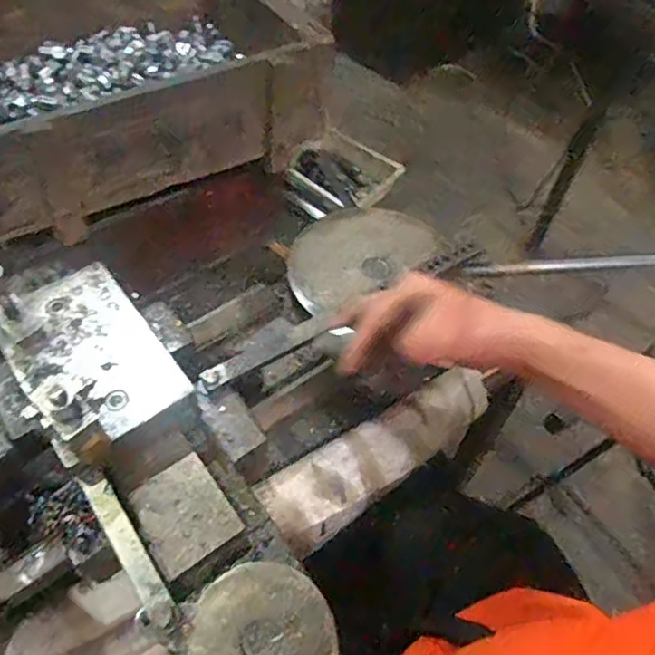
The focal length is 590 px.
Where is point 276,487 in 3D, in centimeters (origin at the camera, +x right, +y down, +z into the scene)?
(-5.3, 16.4, 60.6)

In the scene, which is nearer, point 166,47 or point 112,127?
point 112,127

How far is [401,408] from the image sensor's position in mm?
672

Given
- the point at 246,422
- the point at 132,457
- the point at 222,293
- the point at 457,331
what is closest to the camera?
the point at 457,331

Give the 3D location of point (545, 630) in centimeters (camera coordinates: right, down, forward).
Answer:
(14.5, 20.3, 40.8)

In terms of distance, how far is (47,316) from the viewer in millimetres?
513

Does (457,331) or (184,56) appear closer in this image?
(457,331)

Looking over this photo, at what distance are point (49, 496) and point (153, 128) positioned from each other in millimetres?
362

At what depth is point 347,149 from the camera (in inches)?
36.68

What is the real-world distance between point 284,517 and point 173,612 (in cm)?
20.8

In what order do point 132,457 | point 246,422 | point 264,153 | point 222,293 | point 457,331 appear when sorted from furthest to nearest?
point 222,293 → point 264,153 → point 246,422 → point 132,457 → point 457,331

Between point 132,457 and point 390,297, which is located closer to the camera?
point 390,297

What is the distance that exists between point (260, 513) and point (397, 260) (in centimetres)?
31.1

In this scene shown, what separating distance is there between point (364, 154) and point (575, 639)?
0.728m

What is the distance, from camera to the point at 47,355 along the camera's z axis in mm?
489

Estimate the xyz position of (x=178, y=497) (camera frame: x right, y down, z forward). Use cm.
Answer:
(-12.0, 13.6, 46.8)

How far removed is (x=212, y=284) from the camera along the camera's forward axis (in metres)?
0.807

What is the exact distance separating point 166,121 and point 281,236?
0.966ft

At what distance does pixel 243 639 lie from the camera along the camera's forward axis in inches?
15.81

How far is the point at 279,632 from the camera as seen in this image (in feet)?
1.323

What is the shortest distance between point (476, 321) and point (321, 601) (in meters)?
0.223

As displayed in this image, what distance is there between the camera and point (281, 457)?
66.8 centimetres

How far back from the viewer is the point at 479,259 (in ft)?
2.189
